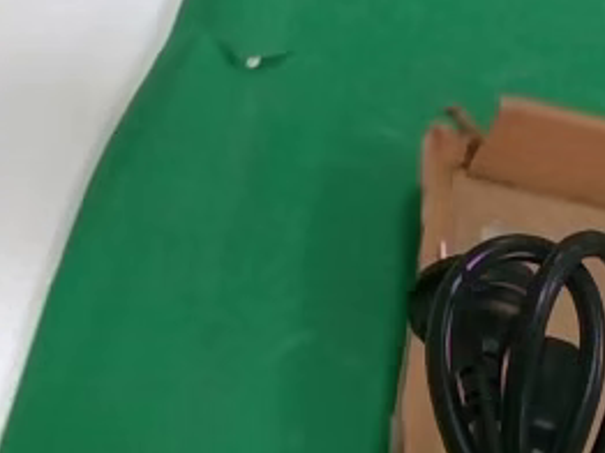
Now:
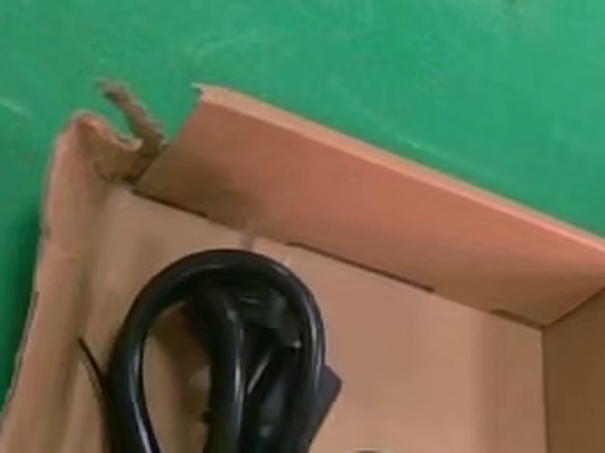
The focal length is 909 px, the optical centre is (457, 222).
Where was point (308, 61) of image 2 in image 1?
[571, 78]
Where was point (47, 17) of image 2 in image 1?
[403, 77]
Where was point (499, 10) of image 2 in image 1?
out of view
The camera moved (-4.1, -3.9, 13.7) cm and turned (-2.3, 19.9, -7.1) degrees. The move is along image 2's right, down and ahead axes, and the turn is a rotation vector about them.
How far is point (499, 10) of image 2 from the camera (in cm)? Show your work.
In image 1: out of view, so can't triangulate
Estimated depth ≈ 43.6 cm
